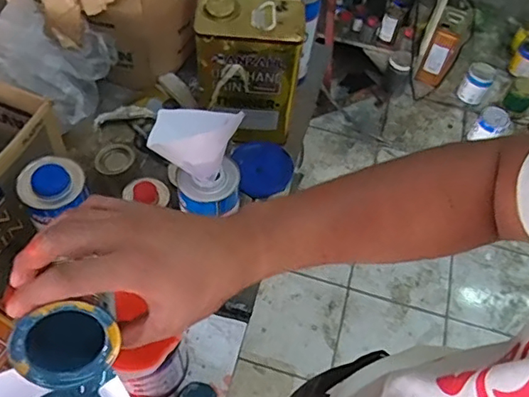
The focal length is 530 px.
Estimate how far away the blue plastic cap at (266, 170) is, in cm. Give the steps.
Edges: (232, 159), (292, 159)
Actual span ~ 9.5 cm
Span in pixels = 292 - 232 = 60 px
Distance from the camera = focal length * actual span / span in pixels = 530 * 9.5 / 60 = 83.9 cm
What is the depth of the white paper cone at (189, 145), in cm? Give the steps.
Edges: (238, 112), (206, 181)
Actual span ~ 9.9 cm
Span in pixels = sqrt((238 - 206)**2 + (181 - 112)**2) = 76 px
Distance from the camera = focal length * actual span / span in pixels = 530 * 9.9 / 76 = 69.0 cm
